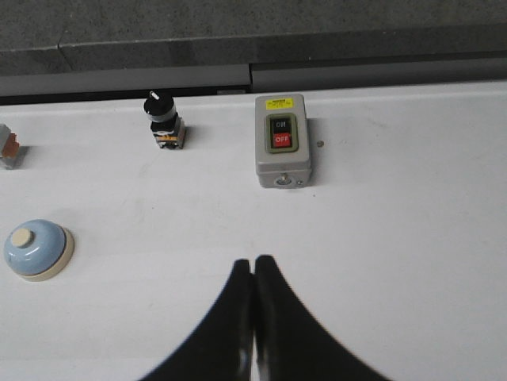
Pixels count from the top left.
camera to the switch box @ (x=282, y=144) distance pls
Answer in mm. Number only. 408
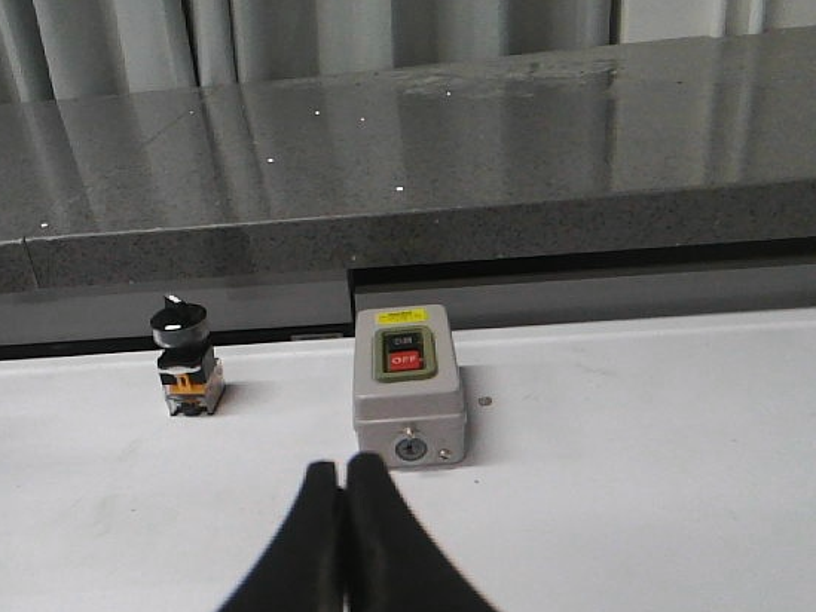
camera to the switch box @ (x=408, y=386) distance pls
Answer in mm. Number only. 377
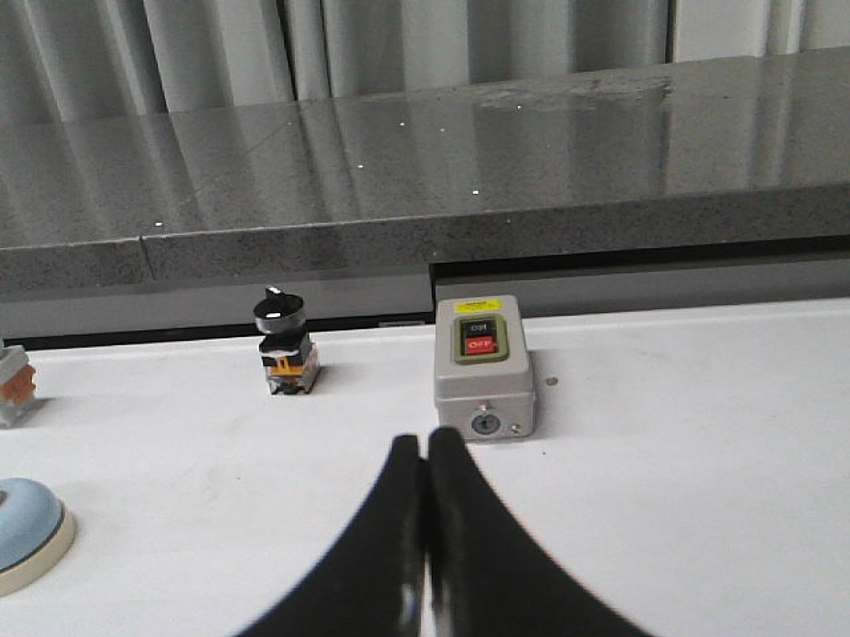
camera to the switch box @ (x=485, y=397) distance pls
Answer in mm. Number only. 378
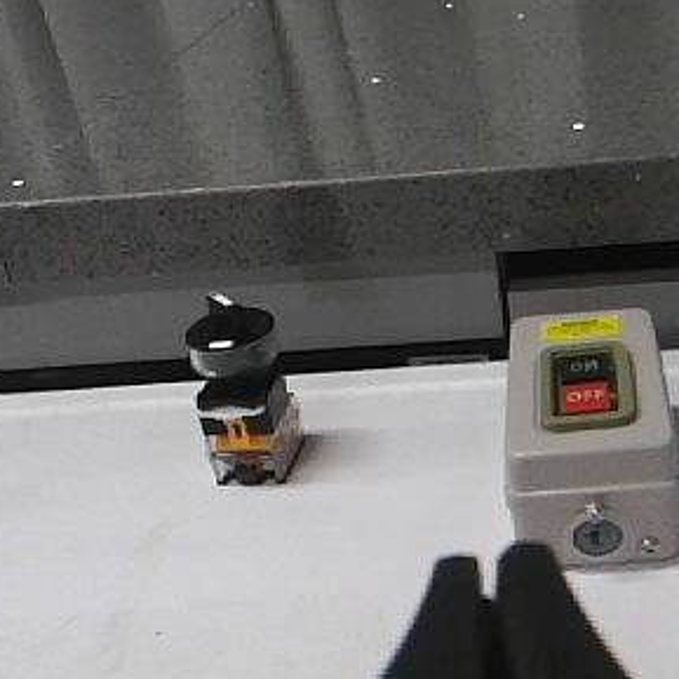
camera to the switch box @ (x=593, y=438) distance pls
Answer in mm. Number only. 378
